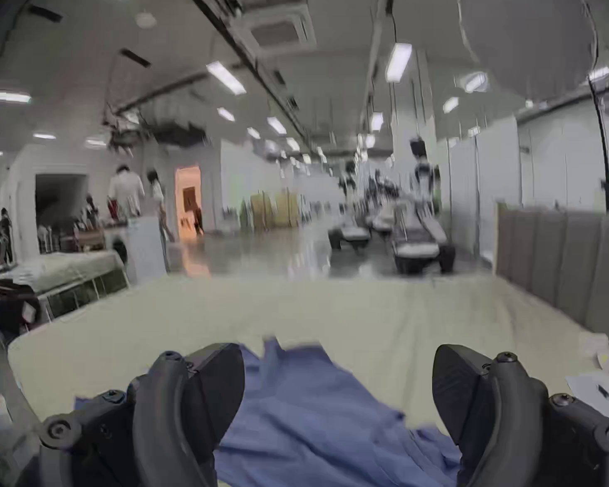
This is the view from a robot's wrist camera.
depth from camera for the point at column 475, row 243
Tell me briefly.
From the viewpoint of this photo, the point at column 475, row 243 is 284.6 centimetres away.
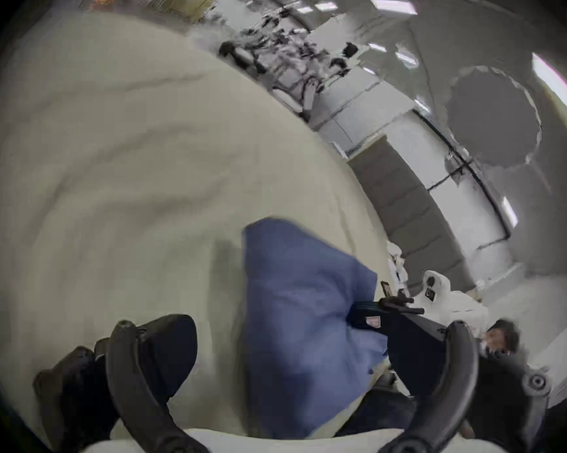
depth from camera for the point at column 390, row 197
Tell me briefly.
From the viewpoint of this photo, the point at column 390, row 197 is 99.8 centimetres away.
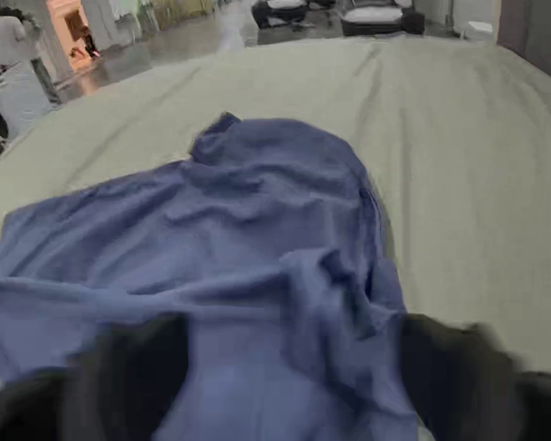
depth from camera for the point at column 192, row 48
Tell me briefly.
From the viewpoint of this photo, the point at column 192, row 48 is 326.3 centimetres away.
